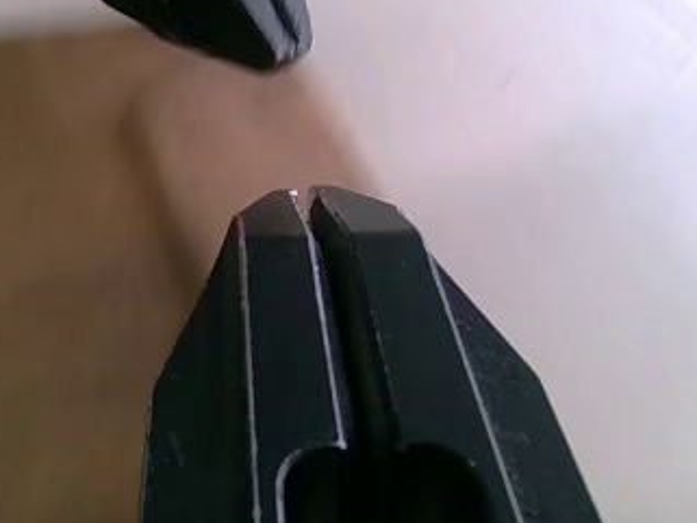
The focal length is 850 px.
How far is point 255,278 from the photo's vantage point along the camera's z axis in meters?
0.074

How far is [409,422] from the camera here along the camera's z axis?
2.52 inches

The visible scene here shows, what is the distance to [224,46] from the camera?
0.409 ft

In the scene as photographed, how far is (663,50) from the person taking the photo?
271 mm

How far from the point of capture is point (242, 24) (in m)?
0.120

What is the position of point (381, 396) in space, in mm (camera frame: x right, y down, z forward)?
(2, 10, 66)

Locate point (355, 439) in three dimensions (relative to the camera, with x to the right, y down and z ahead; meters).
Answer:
(0.000, 0.013, 0.065)

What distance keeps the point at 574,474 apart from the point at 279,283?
0.089ft

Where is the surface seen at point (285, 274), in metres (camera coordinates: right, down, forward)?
(-0.006, 0.001, 0.075)

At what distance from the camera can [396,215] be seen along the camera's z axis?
0.086 meters

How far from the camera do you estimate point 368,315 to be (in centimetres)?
7.2

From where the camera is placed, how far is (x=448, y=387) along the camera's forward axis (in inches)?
2.65

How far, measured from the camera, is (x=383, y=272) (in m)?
0.076
